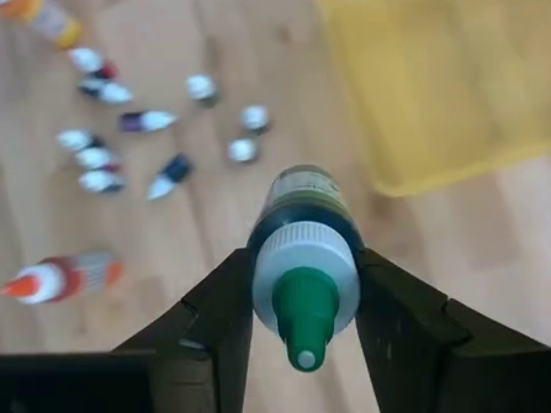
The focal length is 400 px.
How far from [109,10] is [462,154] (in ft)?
1.174

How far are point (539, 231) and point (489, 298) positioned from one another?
0.070 m

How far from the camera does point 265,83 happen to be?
0.366 metres

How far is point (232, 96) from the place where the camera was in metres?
0.369

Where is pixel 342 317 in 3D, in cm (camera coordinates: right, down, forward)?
(1.6, 2.6, 9.5)

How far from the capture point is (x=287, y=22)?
36.5cm

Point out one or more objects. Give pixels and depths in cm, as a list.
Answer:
- green bottle (303, 249): 9.3 cm

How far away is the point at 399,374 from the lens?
3.17 inches

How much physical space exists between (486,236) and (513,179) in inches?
2.08

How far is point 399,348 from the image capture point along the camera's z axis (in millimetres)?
80

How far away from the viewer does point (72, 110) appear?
388 mm

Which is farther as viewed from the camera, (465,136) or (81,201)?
(81,201)

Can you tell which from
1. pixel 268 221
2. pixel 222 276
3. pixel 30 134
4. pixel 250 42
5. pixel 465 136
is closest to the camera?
pixel 222 276

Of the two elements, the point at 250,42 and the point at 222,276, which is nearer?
the point at 222,276

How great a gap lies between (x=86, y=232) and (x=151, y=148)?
10.2 centimetres

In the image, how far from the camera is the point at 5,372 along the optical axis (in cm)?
3.5

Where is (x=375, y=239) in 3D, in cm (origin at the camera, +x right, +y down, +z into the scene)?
(8.7, 2.9, 35.0)

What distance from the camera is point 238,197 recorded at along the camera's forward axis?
1.200ft
